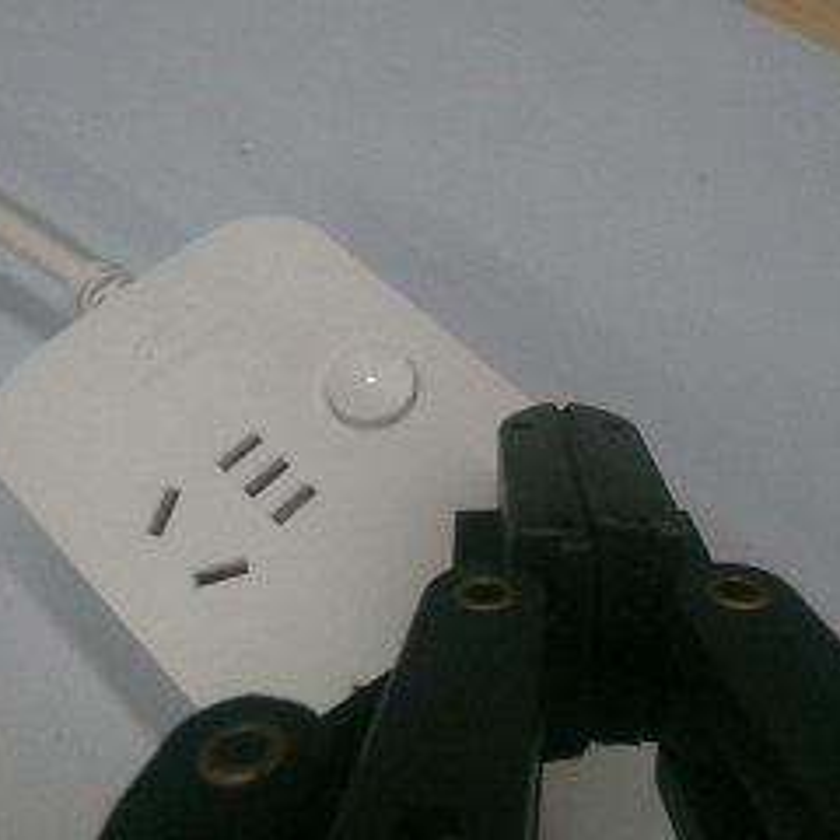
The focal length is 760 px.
1. is the round button at column 372, row 376 over 0.027m wide
Yes or no?
No.
2. Can you tell how far the round button at column 372, row 376 is from the camera in metres? Leave out the unit.
0.12
